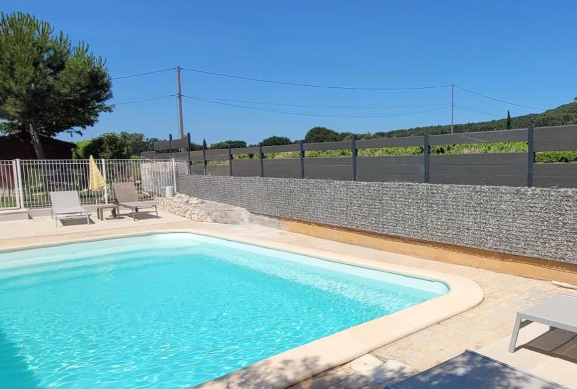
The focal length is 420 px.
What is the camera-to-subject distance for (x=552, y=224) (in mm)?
5888

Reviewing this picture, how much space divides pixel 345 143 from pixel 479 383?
8.51 meters

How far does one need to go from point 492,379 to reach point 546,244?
14.8 ft

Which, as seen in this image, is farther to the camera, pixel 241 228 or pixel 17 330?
pixel 241 228

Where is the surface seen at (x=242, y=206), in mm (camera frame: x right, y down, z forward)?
(-1411, 419, 14795)

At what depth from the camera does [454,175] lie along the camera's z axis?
7.75 m

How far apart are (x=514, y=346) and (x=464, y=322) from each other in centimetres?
92

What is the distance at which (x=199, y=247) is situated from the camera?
12.4 m

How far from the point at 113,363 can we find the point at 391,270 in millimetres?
4321

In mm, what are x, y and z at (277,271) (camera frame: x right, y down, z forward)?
(-174, 1668, 9323)

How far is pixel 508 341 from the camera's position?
387cm

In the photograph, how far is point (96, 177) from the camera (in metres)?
16.8

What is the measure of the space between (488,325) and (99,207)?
49.6ft

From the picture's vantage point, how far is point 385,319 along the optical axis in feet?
15.6

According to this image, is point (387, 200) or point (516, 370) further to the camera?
point (387, 200)

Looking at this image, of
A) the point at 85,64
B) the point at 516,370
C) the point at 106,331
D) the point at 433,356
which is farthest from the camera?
the point at 85,64

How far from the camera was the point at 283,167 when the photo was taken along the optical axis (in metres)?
13.1

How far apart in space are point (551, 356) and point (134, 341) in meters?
5.23

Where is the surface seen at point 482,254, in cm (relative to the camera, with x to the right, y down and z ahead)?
(350, 109, 710)

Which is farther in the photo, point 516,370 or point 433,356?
point 433,356

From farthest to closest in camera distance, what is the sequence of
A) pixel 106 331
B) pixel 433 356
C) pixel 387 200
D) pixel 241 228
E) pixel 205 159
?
pixel 205 159, pixel 241 228, pixel 387 200, pixel 106 331, pixel 433 356

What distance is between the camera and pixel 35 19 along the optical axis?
72.6ft

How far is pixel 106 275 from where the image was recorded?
33.3 ft
